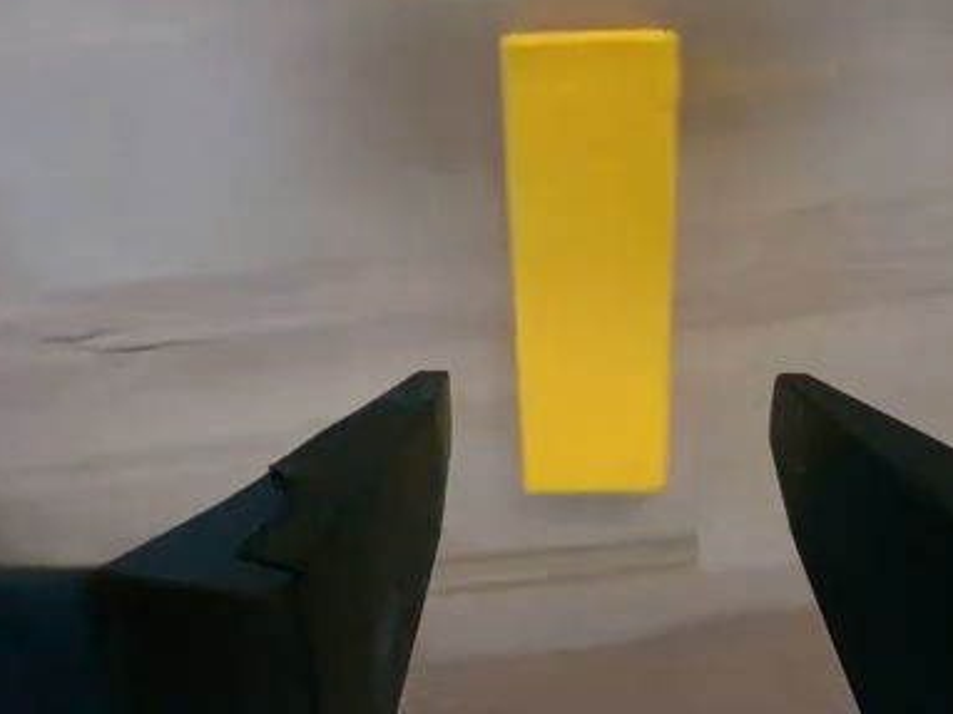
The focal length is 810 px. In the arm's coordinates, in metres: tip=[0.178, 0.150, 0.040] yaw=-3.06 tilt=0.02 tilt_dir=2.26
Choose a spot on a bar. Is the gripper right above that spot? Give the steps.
Bar: pixel (588, 255)
Going straight down, the gripper lands at: (607, 302)
Offset right in the picture ≈ -0.003 m
Offset up in the picture ≈ 0.009 m
Picture right, in the arm's axes = (cos(yaw), sin(yaw)) = (cos(-3.06), sin(-3.06)) = (-0.997, -0.082)
Picture up, in the arm's axes = (-sin(yaw), cos(yaw)) = (0.082, -0.997)
Move = offset right × picture right + offset up × picture up = -0.003 × (-0.997, -0.082) + 0.009 × (0.082, -0.997) = (0.004, -0.009) m
Target = tip + move = (0.178, 0.150) + (0.004, -0.009) = (0.182, 0.141) m
Length of the move = √(0.004² + (-0.009)²) = 0.010 m
Lined up (within 0.02 m)? 0.010 < 0.02, so yes
